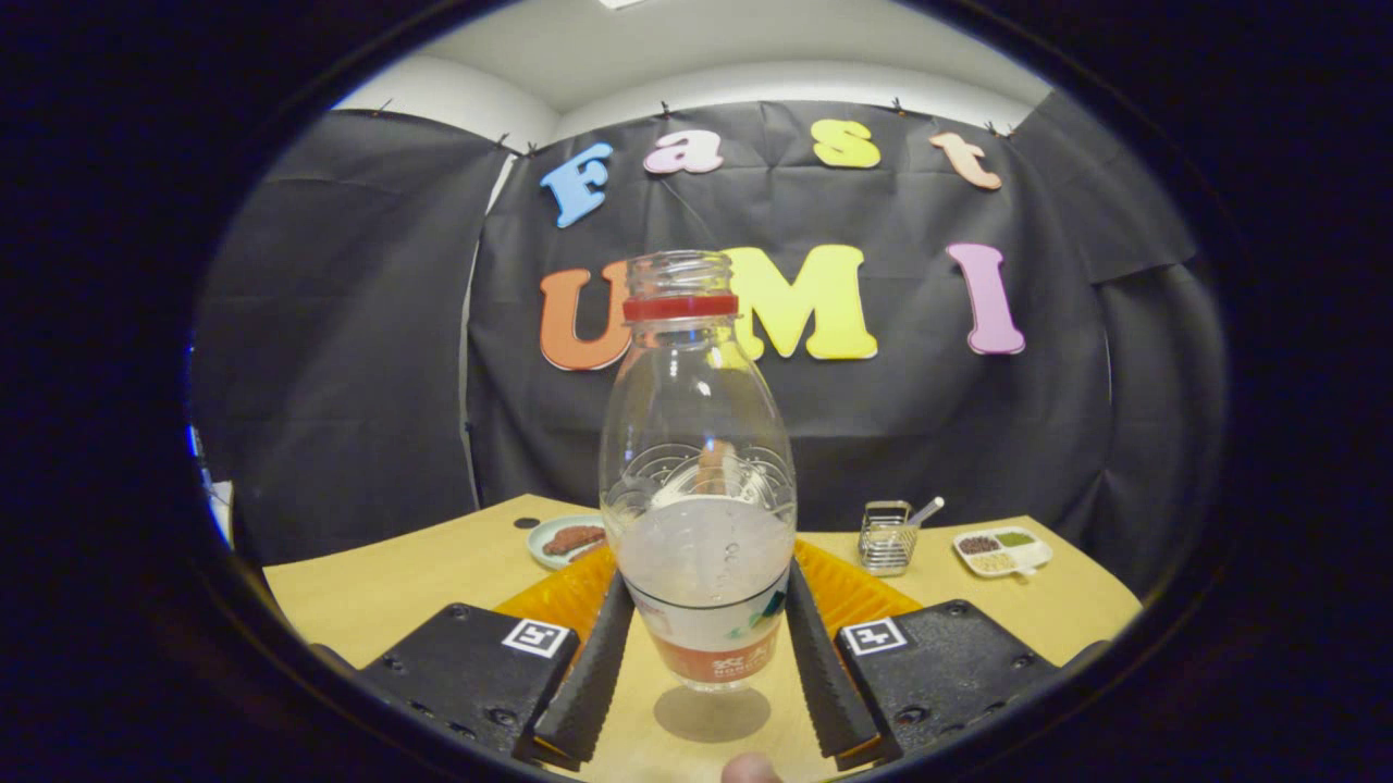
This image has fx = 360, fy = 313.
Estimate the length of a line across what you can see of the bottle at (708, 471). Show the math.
Actual size: about 5.6 cm
Opposite edges: (600, 471), (792, 471)
Size in pixels = 792 - 600 = 192 px
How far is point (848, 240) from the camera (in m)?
0.66
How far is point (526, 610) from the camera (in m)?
0.08
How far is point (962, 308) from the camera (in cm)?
57.2
